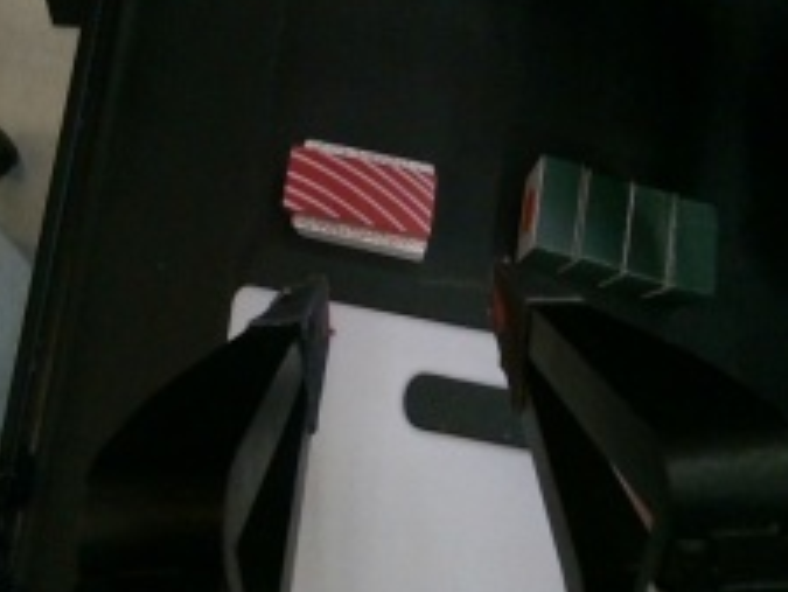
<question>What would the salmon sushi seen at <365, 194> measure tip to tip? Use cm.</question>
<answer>7.5</answer>
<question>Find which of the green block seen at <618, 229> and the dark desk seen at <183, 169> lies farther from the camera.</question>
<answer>dark desk</answer>
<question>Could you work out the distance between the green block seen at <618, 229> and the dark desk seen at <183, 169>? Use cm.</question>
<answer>23.5</answer>
